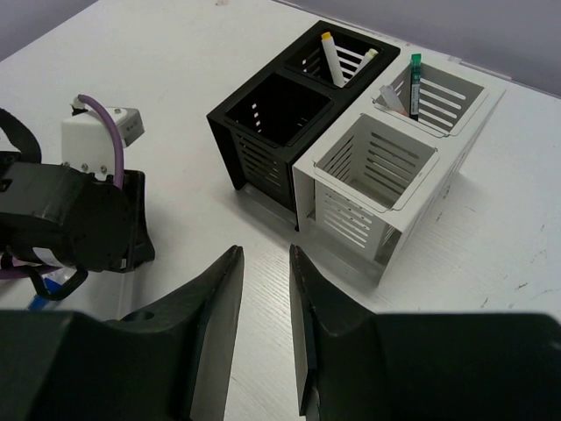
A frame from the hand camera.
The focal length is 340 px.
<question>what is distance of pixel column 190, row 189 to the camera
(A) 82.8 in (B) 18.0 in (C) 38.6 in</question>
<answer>B</answer>
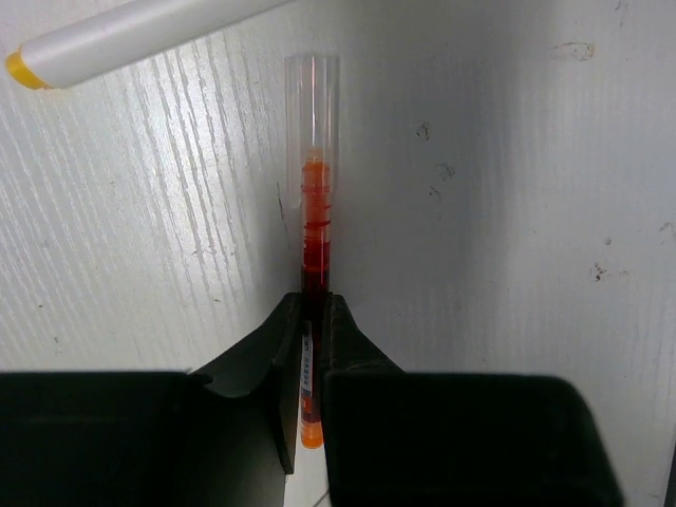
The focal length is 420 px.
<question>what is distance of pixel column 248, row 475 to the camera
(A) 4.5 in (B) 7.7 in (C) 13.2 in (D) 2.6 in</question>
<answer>D</answer>
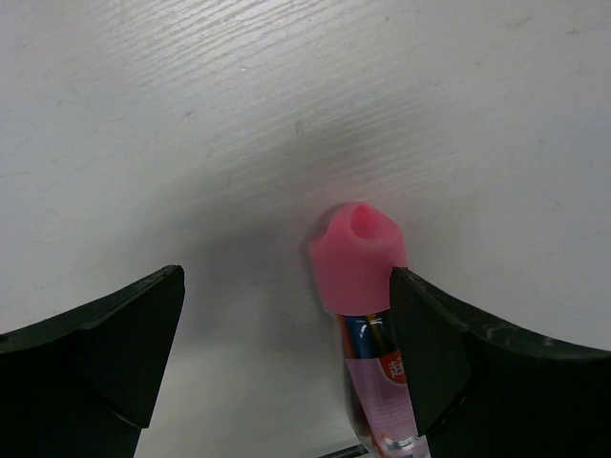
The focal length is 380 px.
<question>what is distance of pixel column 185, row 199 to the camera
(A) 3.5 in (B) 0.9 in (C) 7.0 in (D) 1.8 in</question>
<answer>C</answer>
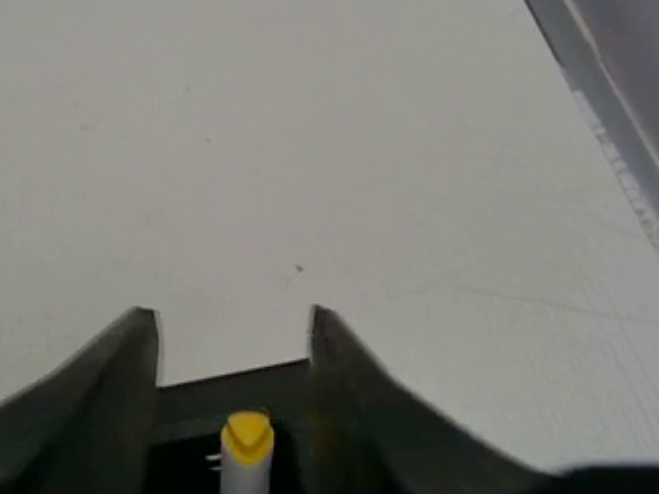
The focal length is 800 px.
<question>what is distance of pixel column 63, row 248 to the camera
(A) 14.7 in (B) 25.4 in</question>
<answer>A</answer>
